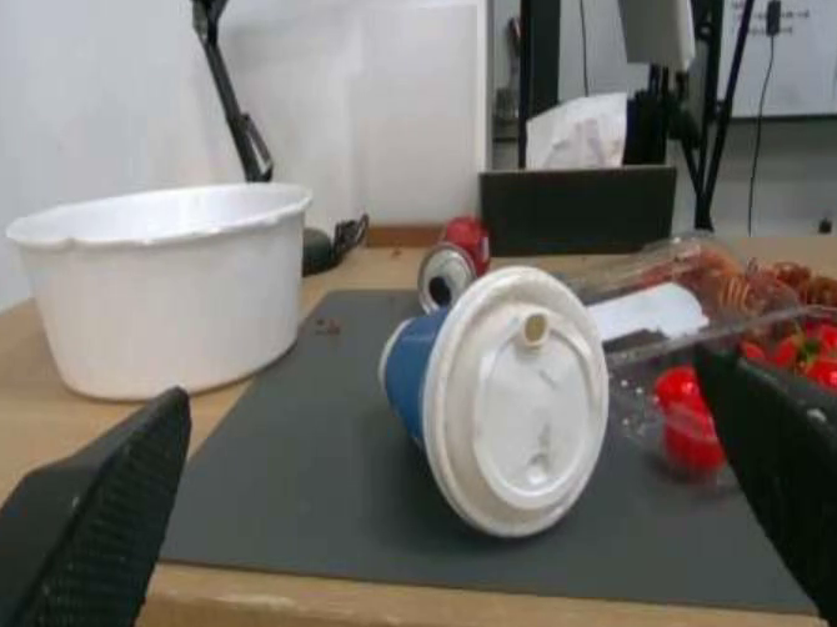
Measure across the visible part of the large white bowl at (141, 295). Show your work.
Actual span ≈ 18.0 cm
Edge pixels: (40, 311), (300, 271)
Apparent span = √((300 - 40)² + (311 - 271)²) = 263 px
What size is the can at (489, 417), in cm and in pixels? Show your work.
Actual span ≈ 8.7 cm
Edge pixels: (426, 454), (603, 351)
Apparent span = √((603 - 426)² + (454 - 351)²) = 205 px
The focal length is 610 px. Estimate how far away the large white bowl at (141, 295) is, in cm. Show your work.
Depth = focal length × actual span / apparent span = 610 × 18.0 / 263 = 41.7 cm
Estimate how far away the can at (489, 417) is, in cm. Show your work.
Depth = focal length × actual span / apparent span = 610 × 8.7 / 205 = 25.9 cm
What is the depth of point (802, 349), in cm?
34.5
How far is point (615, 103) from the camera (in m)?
0.749
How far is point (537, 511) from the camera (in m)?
0.262
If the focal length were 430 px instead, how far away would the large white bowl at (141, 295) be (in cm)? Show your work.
Depth = focal length × actual span / apparent span = 430 × 18.0 / 263 = 29.4 cm
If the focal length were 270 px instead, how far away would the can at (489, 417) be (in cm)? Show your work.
Depth = focal length × actual span / apparent span = 270 × 8.7 / 205 = 11.5 cm
